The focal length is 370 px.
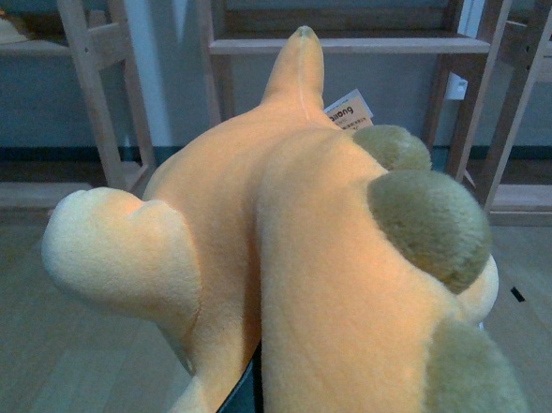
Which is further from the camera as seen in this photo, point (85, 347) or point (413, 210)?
point (85, 347)

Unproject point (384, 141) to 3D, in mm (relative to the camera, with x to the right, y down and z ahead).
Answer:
(23, -14, 79)

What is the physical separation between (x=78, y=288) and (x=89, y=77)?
3.073 feet

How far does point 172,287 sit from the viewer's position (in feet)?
0.37

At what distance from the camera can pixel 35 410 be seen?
2.068 ft

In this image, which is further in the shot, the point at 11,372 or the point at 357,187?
the point at 11,372

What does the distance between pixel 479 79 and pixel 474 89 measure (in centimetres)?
3.4

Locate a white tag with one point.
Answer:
(349, 109)

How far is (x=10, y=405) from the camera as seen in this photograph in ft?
2.09

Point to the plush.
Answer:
(298, 246)

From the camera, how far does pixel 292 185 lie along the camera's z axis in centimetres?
7.8

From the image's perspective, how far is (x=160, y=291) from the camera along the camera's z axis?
4.47 inches

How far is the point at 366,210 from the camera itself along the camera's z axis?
0.206ft

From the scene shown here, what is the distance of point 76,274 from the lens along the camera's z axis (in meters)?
0.11

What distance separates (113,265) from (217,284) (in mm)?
32

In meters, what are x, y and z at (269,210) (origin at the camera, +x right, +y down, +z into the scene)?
(-0.001, 0.001, 0.083)

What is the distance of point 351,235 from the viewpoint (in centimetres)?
6.2

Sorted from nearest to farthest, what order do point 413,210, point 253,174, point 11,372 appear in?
point 413,210, point 253,174, point 11,372

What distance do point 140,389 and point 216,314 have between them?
65.7 cm
